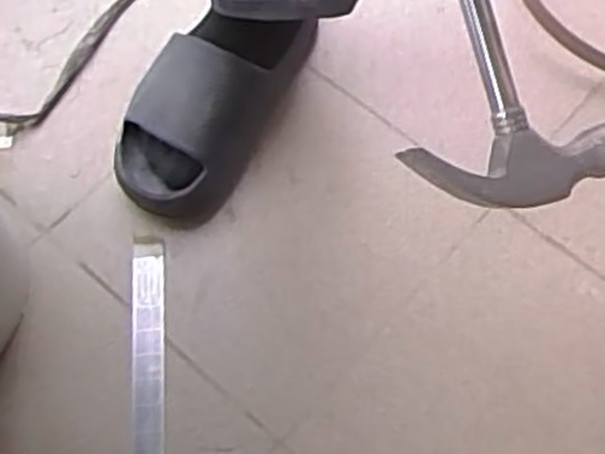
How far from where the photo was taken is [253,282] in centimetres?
76.3

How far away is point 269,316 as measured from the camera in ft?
2.463

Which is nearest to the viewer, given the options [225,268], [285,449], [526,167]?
[526,167]

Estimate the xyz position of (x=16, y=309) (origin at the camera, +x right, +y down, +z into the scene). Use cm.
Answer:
(-25.5, 7.4, 76.3)

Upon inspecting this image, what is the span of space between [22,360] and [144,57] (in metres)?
0.327

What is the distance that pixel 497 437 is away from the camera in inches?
27.20

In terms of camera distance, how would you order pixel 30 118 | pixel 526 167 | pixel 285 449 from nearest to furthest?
pixel 526 167, pixel 285 449, pixel 30 118

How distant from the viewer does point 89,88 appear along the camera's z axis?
86.8cm

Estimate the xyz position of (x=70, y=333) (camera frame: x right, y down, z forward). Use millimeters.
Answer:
(-208, 96, 762)

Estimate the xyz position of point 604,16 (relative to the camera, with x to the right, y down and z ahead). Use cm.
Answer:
(31.4, -21.9, 86.6)

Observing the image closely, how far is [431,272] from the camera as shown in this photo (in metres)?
0.760

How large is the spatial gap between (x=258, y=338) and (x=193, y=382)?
2.67 inches

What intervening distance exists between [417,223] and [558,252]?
13.2 centimetres

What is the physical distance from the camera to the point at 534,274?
2.455 ft

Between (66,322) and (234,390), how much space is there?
16.8 centimetres

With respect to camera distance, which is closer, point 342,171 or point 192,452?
point 192,452

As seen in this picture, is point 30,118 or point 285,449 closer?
point 285,449

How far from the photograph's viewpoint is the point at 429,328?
2.421 feet

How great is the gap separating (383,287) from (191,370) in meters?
0.185

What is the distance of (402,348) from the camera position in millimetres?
731

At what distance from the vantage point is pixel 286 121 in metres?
0.842

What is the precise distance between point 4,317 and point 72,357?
68 mm

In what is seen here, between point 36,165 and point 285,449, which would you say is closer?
point 285,449
